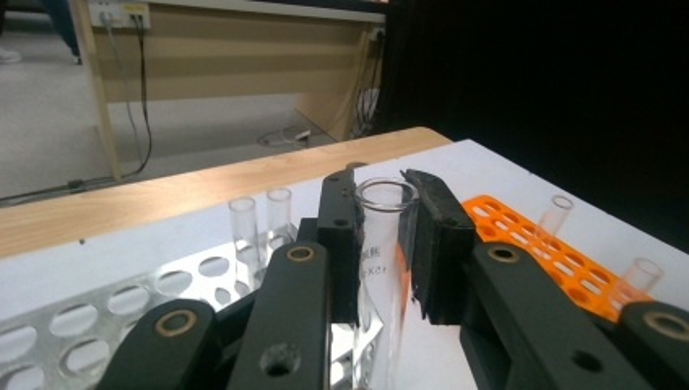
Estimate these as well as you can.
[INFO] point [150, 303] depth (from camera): 18.4 centimetres
